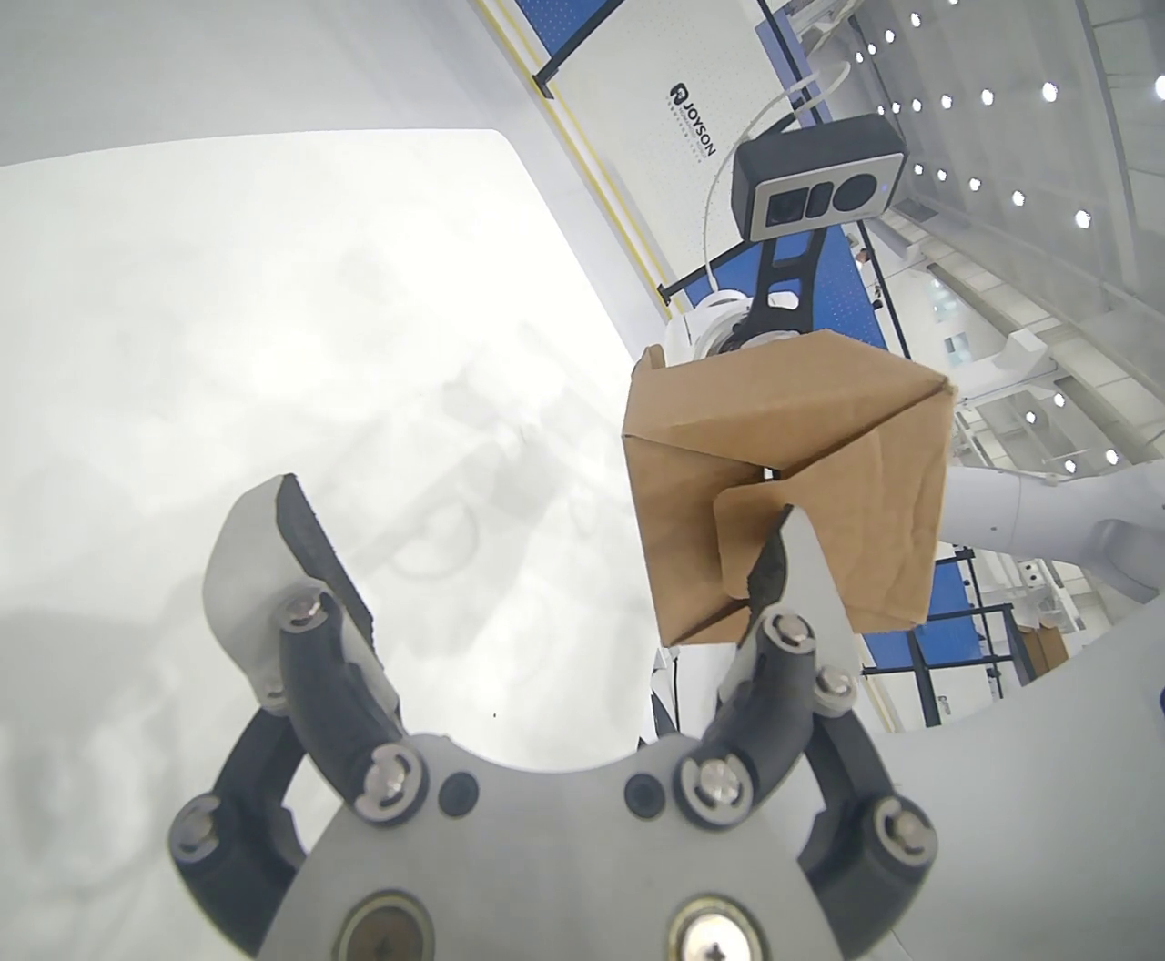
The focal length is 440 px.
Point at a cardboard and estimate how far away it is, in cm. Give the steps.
Location: (851, 425)
Opposite edges: (632, 497), (943, 474)
Size in the image = sqrt((943 - 632)**2 + (497 - 474)**2) = 312 px
True size ~ 8.1 cm
Distance from the camera = focal length * true size / size in the image = 440 * 8.1 / 312 = 11.4 cm
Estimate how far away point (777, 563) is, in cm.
10.4
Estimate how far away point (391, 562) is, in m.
0.280
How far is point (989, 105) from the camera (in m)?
3.618
